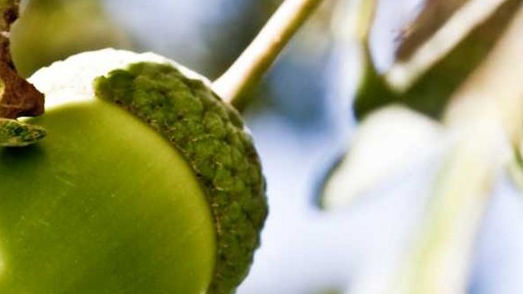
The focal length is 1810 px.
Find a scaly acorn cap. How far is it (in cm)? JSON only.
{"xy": [190, 136], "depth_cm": 11.4}
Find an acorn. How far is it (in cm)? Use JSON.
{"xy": [87, 229], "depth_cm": 10.1}
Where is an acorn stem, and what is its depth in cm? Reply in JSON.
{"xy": [301, 0], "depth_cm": 11.6}
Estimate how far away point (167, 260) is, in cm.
10.5
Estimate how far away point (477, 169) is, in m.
0.12
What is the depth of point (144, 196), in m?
0.10
